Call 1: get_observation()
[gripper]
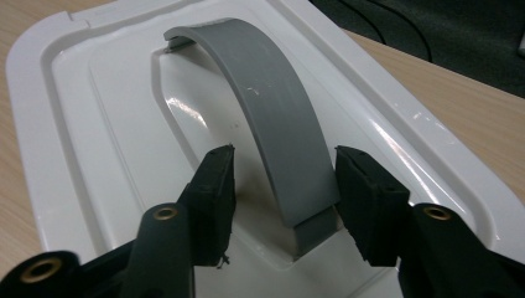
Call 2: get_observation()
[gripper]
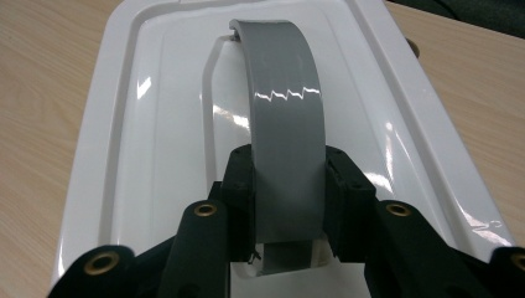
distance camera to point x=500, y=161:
25.2 centimetres
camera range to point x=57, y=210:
24.9 centimetres
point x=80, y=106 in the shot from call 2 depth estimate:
30.4 centimetres
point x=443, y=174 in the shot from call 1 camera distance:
24.3 centimetres
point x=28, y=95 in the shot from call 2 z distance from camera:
31.6 centimetres
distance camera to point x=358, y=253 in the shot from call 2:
7.8 centimetres
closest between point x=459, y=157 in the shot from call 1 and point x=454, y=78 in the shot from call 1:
Point x=459, y=157 in the shot from call 1
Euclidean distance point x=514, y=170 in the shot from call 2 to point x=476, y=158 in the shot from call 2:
3.2 centimetres
